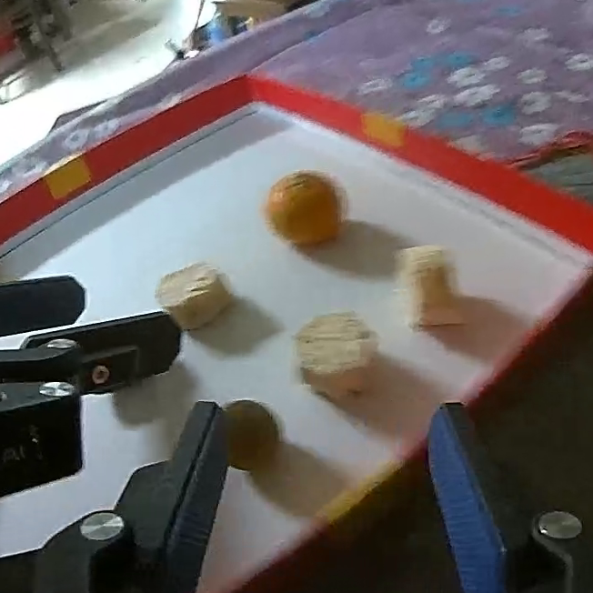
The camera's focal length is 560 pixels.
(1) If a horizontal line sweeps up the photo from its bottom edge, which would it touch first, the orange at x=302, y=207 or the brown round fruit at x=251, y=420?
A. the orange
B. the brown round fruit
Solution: B
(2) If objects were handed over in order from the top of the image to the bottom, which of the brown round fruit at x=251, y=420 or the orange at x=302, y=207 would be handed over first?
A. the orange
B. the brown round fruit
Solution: A
